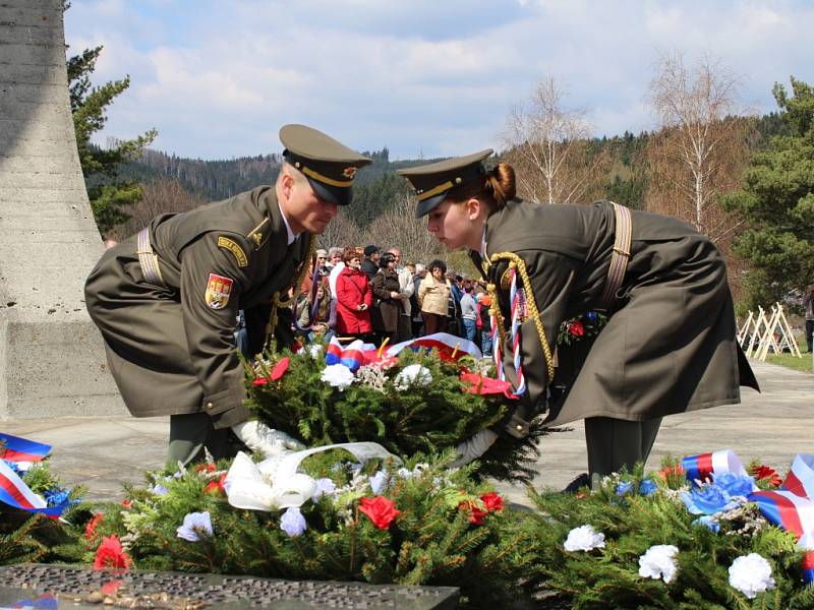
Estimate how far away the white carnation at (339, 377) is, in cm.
396.5
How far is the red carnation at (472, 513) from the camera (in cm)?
339.5
